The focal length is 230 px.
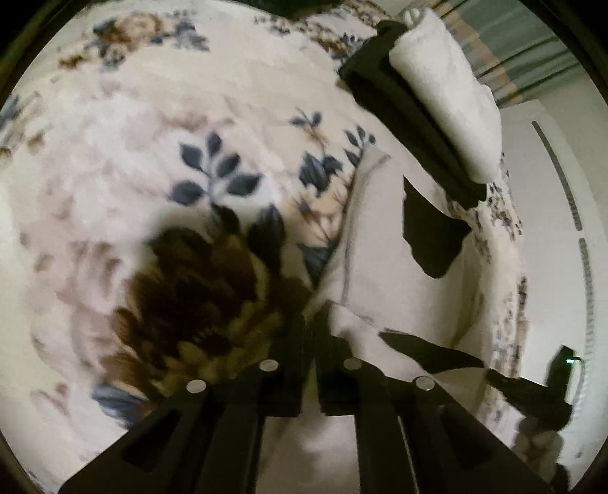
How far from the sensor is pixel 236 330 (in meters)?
0.13

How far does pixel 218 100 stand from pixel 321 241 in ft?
0.48

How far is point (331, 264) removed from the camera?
0.17 m

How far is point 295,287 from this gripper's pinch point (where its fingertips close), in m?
0.03

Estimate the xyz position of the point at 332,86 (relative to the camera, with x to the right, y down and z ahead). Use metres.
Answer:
(0.032, -0.204, 0.223)

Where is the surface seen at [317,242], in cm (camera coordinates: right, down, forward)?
(0.9, -1.1, 17.4)

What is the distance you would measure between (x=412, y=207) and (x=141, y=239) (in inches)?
10.13

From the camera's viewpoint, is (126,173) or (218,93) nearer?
(126,173)

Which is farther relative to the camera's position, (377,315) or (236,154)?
(377,315)

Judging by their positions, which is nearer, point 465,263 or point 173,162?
point 173,162

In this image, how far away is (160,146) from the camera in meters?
0.13

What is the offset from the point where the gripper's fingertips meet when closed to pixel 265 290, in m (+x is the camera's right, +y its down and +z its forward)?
(-0.025, -0.013, 0.017)

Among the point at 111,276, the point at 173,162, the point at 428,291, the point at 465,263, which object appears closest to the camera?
the point at 111,276

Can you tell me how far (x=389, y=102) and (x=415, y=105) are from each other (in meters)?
0.03

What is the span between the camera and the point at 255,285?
14.5cm

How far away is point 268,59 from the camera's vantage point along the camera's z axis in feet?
0.61

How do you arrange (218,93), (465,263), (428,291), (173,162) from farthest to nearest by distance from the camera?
(465,263) > (428,291) > (218,93) > (173,162)

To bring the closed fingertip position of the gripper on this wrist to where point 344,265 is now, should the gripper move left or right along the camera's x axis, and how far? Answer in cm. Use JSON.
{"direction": "right", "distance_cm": 2.8}

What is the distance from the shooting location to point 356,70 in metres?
0.20

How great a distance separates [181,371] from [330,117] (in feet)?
0.83

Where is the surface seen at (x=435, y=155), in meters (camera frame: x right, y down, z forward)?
(0.178, -0.139, 0.261)

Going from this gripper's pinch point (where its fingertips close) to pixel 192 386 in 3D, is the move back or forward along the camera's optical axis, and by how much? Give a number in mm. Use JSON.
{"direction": "back", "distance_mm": 66}

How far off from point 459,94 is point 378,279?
248mm

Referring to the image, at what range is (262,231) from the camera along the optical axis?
15.4 centimetres

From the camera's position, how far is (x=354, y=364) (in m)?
0.08

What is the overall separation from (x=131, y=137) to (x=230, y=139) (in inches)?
3.04

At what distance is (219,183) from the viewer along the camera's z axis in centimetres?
14.5
